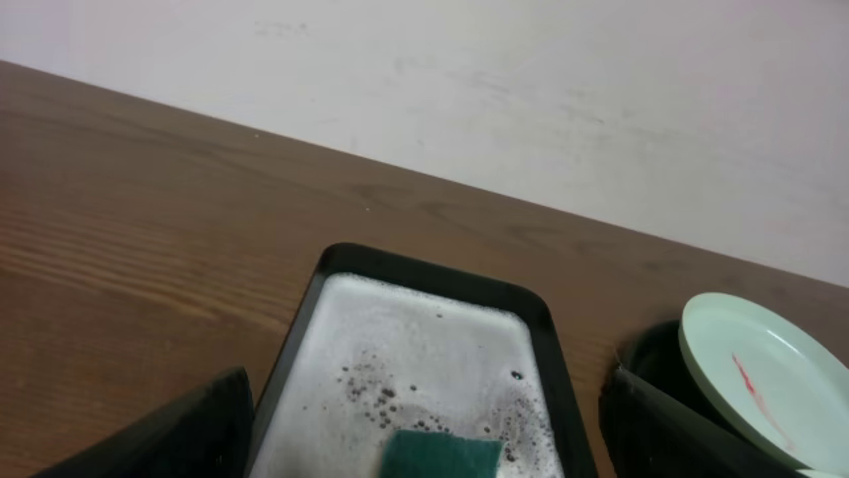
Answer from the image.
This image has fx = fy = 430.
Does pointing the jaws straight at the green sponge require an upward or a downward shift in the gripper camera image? Down.
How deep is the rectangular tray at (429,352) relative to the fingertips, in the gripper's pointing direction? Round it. 17 cm.
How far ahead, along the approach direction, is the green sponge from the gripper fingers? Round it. 8 cm.
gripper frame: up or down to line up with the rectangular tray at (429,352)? Down.
